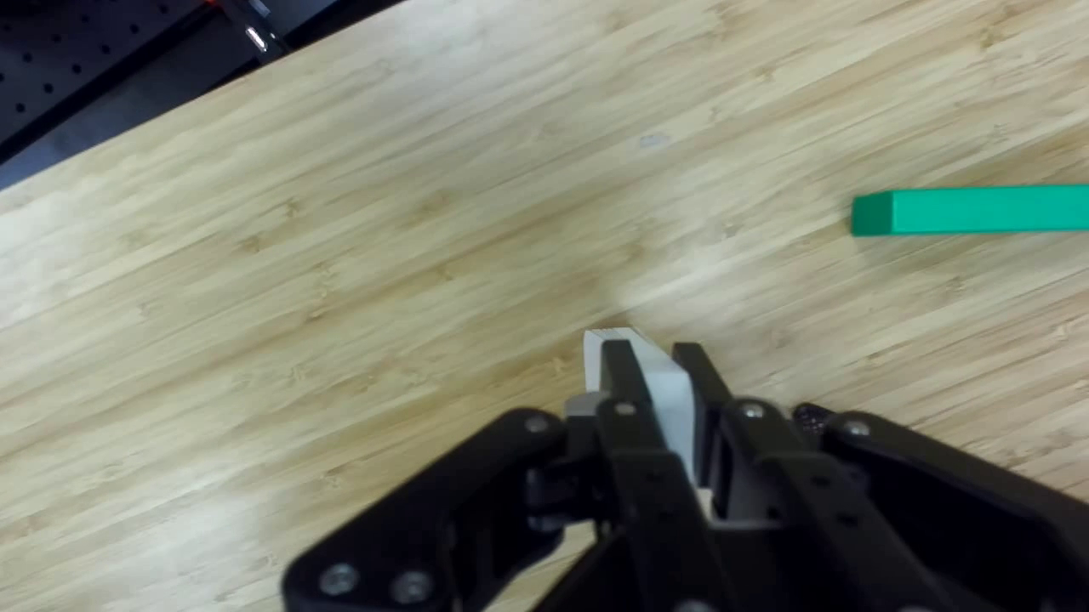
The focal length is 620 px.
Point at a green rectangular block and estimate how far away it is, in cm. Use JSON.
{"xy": [1041, 206], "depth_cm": 20.6}
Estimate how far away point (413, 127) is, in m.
0.24
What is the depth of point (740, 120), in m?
0.23
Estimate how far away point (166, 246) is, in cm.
24.8
